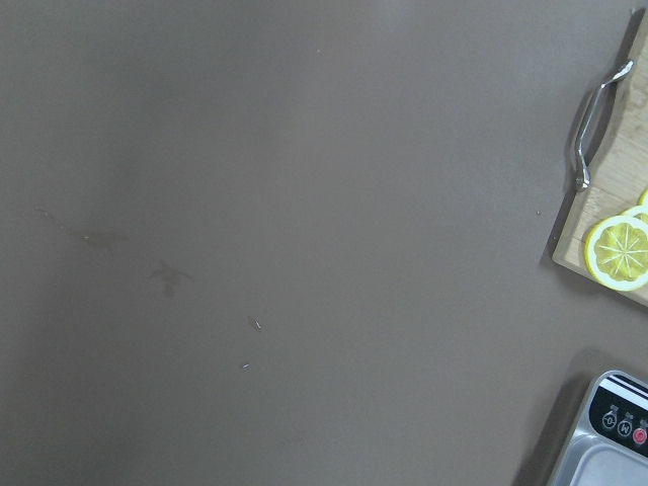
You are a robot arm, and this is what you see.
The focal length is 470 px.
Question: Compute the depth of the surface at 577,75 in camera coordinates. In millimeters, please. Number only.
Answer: 388

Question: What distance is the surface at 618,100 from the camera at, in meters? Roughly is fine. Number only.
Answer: 0.39

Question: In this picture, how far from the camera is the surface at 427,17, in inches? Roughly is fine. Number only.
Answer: 15

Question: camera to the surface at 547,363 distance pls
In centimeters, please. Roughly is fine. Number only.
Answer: 38

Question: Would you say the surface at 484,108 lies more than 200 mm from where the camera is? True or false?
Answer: true

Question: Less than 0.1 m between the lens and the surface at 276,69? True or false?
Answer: false

